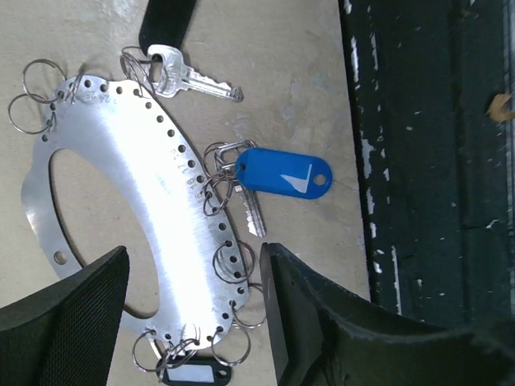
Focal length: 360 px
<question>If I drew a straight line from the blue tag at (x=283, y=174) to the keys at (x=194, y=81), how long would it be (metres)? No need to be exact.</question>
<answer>0.07</answer>
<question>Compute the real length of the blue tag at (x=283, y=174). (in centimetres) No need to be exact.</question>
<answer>5</answer>
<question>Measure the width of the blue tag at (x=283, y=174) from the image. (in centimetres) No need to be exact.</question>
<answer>2</answer>
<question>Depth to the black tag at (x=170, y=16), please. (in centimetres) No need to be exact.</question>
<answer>17</answer>
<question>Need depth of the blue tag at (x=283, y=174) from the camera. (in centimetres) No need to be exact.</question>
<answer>18</answer>
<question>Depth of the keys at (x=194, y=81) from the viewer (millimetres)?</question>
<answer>181</answer>
